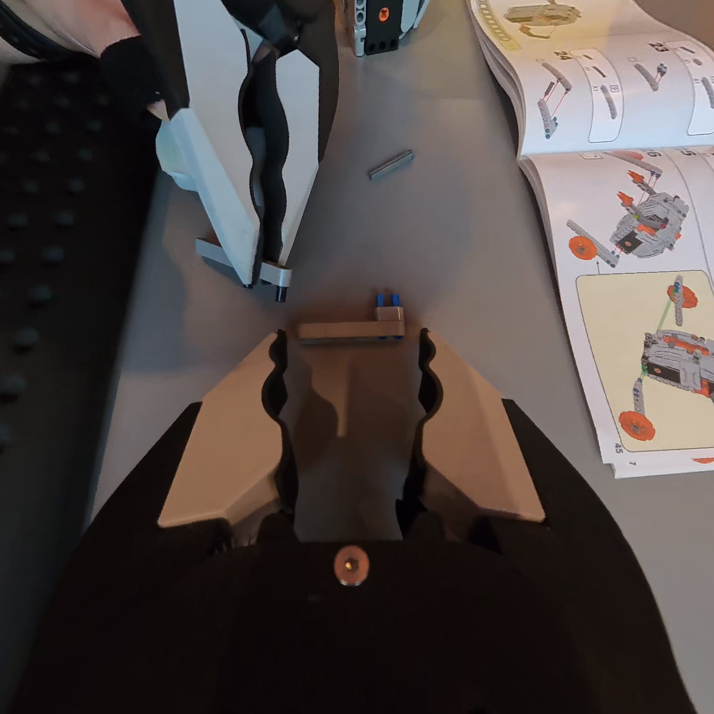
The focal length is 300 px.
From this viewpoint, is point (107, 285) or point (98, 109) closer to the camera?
point (107, 285)

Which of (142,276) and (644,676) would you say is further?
(142,276)

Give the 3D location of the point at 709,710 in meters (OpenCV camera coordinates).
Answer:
(0.129, 0.130, 0.110)

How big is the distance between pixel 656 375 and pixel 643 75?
182mm

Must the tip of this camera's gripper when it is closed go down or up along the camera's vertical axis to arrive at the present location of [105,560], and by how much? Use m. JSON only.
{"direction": "down", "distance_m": 0.050}

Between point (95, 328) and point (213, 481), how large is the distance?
0.126m

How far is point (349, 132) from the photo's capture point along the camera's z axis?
19.7 cm

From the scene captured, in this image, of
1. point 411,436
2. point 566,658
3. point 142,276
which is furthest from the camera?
point 142,276

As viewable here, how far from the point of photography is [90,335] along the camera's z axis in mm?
141

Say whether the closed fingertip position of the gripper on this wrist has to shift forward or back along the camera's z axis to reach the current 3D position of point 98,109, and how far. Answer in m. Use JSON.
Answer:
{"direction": "forward", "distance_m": 0.023}

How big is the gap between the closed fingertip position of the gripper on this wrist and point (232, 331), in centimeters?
6.3

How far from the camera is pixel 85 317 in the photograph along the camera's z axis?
5.57 inches

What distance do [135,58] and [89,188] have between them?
81 millimetres

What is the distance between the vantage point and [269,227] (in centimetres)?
14.3

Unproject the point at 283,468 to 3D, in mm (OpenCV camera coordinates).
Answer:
(-18, 27, 72)

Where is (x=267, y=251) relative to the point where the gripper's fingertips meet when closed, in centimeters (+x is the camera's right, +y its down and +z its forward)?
(-4.1, -3.7, -0.9)

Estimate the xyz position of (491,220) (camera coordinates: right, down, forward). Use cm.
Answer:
(7.9, -8.0, 17.5)

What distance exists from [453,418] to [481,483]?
2.0 cm

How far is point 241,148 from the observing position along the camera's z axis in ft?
0.389

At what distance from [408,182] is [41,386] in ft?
0.701

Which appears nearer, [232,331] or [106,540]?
[106,540]

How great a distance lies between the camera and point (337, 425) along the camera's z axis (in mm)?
142

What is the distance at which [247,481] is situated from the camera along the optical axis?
6.8cm

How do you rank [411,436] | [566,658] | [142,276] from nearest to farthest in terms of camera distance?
[566,658]
[411,436]
[142,276]

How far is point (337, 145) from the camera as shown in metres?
0.194

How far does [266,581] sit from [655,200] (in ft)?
0.816

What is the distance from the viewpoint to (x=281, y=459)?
0.073 meters
